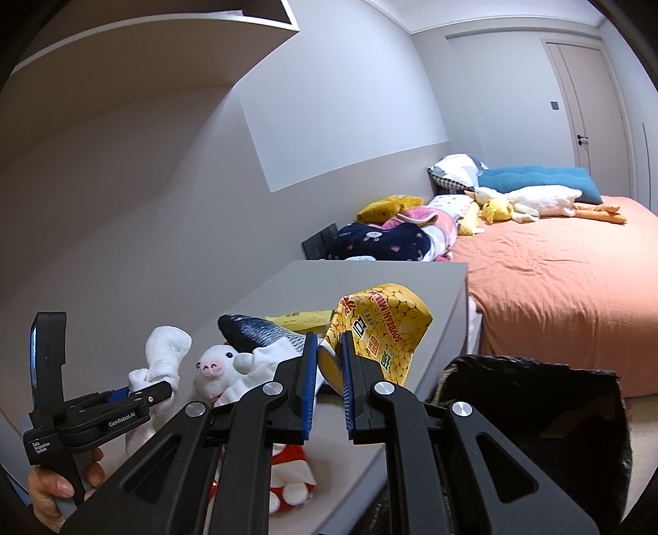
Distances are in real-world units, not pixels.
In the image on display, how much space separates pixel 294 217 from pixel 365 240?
8.97 inches

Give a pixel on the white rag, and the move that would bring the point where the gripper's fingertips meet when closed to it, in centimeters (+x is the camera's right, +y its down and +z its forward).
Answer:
[162, 358], offset (-17.7, 4.9, 8.1)

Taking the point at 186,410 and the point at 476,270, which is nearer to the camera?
the point at 186,410

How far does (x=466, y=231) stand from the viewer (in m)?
1.200

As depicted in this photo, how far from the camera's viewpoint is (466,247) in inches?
42.94

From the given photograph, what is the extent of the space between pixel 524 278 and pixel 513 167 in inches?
56.32

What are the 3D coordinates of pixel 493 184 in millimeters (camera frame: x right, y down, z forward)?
(1196, -682, 1480)

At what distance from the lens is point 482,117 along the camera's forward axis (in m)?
1.977

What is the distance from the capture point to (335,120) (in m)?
0.871

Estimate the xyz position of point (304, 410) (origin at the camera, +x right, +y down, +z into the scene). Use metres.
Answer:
(-0.009, 0.044, 0.074)

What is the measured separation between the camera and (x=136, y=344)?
41.9 cm

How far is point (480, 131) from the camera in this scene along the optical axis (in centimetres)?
206.3

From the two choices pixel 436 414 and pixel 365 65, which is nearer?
pixel 436 414

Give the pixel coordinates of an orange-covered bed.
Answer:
[555, 288]

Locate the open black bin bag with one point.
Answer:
[535,415]

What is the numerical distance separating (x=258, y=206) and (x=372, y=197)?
0.594 m

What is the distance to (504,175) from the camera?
58.71 inches

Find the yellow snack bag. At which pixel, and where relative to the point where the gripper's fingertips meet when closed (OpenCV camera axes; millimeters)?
[382,333], offset (31, -2, 22)

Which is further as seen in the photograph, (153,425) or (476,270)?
(476,270)

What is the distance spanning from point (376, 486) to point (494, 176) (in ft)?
6.887

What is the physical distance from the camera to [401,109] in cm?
136.8
